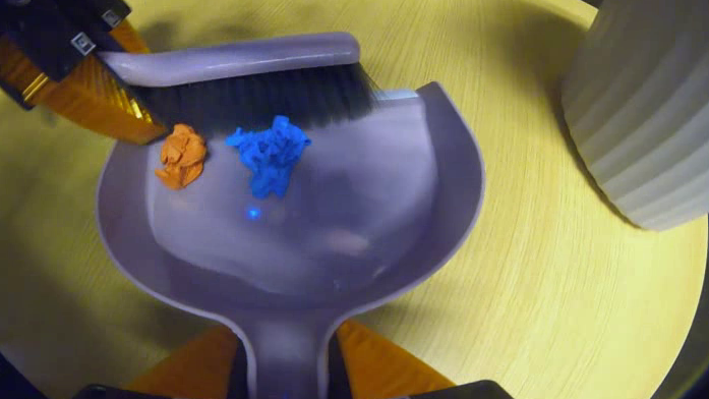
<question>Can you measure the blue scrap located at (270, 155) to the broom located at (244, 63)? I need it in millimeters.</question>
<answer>Around 61 millimetres.</answer>
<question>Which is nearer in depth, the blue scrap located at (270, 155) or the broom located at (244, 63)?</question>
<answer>The broom.</answer>
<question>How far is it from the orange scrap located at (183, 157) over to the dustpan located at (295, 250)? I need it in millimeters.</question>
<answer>Around 90 millimetres.</answer>
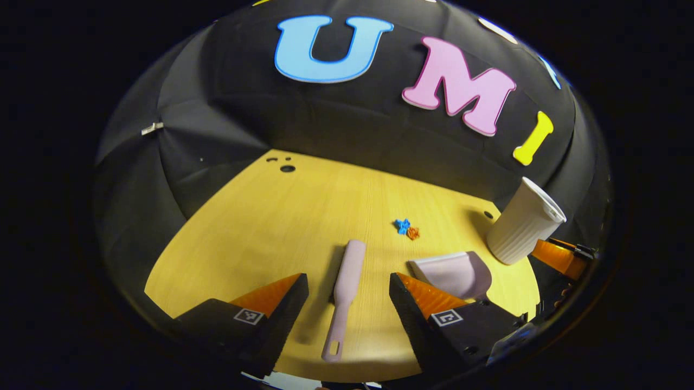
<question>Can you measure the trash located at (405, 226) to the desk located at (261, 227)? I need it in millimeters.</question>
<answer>Around 334 millimetres.</answer>
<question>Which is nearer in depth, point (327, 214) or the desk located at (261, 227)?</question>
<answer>The desk located at (261, 227).</answer>
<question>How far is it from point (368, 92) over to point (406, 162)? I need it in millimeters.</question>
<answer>Around 313 millimetres.</answer>
